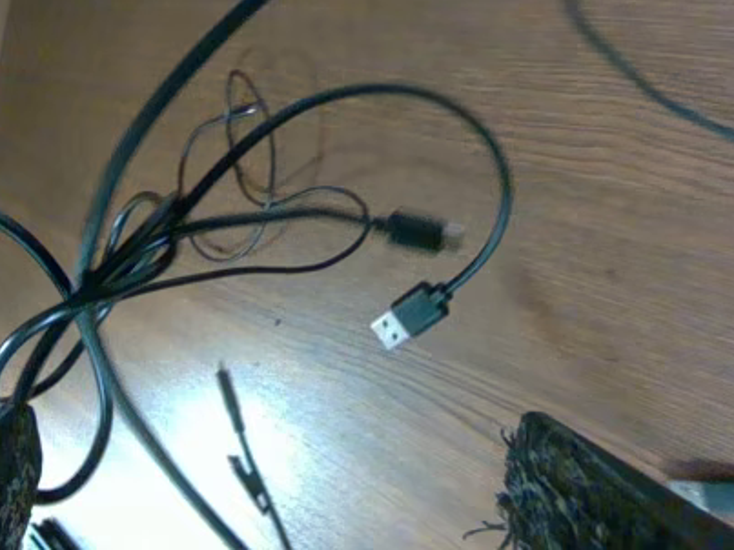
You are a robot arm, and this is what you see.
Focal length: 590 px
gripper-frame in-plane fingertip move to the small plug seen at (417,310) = 0.050 meters right / 0.049 meters down.
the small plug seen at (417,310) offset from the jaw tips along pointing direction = 0.113 meters.
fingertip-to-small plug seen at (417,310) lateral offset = 0.050 meters right.
